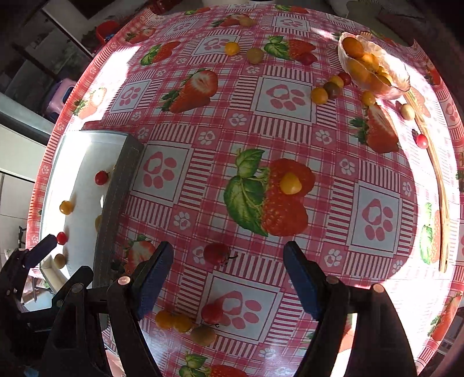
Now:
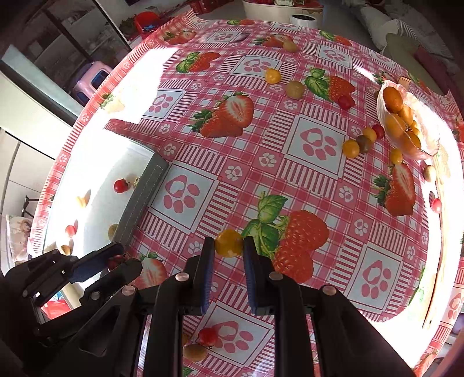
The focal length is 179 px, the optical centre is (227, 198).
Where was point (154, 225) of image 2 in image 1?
[137, 207]
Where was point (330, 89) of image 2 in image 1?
[290, 51]
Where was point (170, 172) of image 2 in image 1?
[146, 153]
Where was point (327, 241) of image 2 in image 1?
[315, 185]
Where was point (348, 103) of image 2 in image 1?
[310, 59]
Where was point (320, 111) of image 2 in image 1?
[283, 69]
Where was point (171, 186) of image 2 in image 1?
[149, 165]
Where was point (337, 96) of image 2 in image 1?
[297, 55]
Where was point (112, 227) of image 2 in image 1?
[97, 220]
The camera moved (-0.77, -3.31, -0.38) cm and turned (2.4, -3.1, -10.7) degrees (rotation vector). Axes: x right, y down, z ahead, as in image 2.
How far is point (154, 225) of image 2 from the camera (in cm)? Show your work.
Match in image 1: (137, 207)
Lens distortion: too large to triangulate
Estimated depth ≈ 19.9 cm
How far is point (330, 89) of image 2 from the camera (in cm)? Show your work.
Match in image 1: (290, 51)
Lens distortion: too large to triangulate
Estimated depth ≈ 19.8 cm
